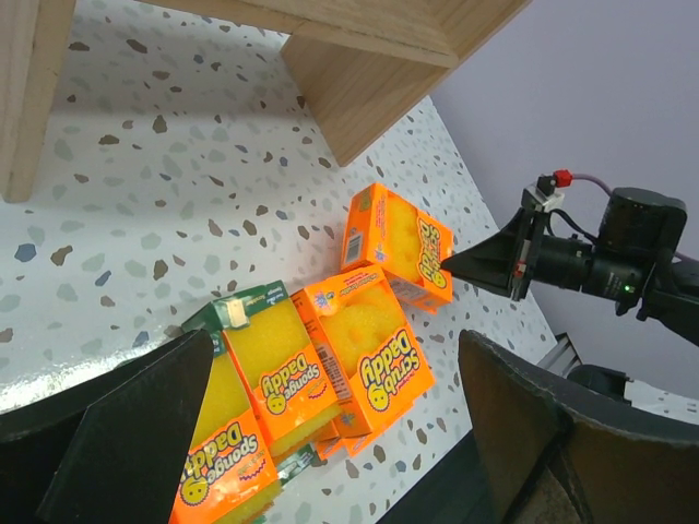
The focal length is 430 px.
deeper object, the surface at (147, 24) vs the surface at (462, 119):
The surface at (462, 119).
deeper object, the surface at (347, 242) vs the surface at (429, 131):
The surface at (429, 131).
deeper object, the surface at (287, 68) vs the surface at (176, 255):
The surface at (287, 68).
